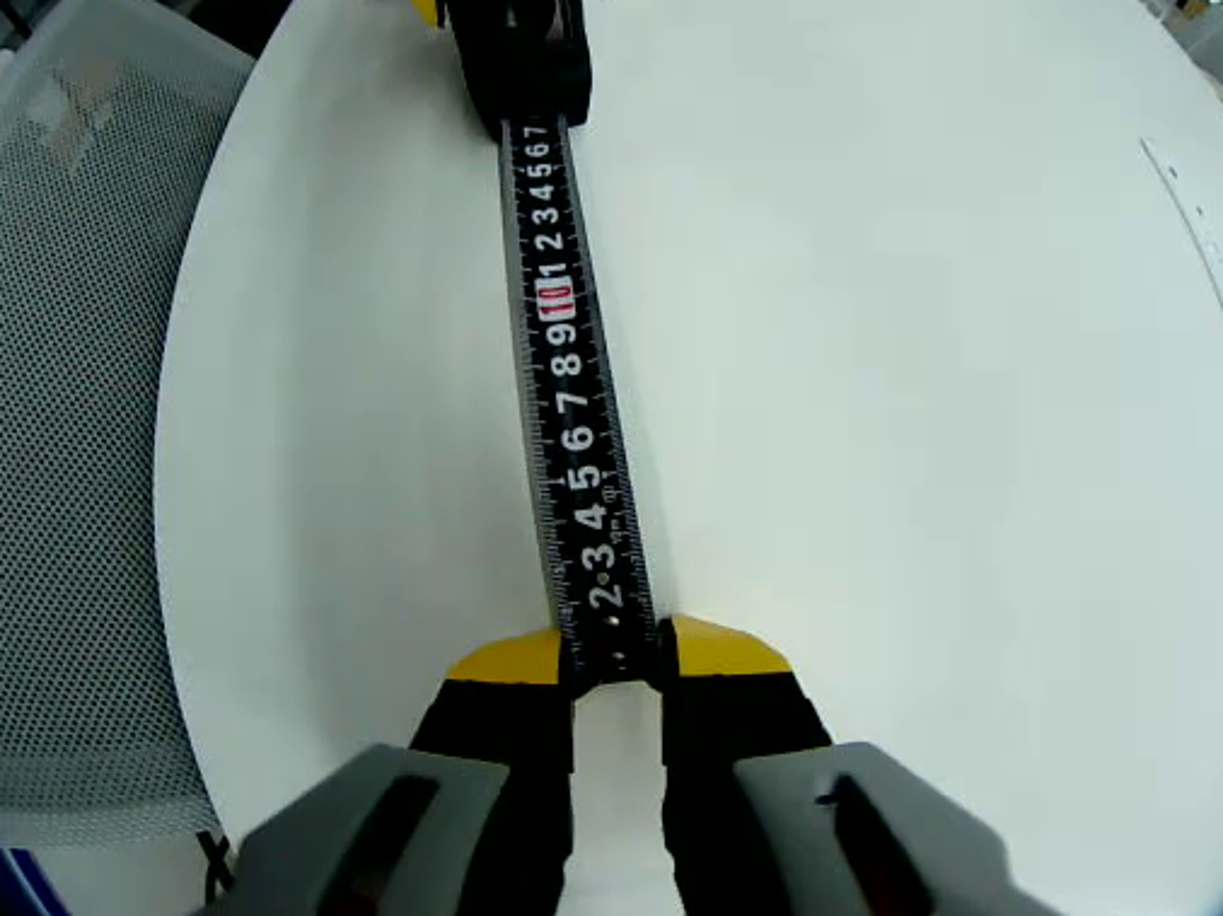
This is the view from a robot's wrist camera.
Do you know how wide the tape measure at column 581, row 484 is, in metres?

0.023 metres

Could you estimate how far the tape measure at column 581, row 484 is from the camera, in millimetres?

123 millimetres

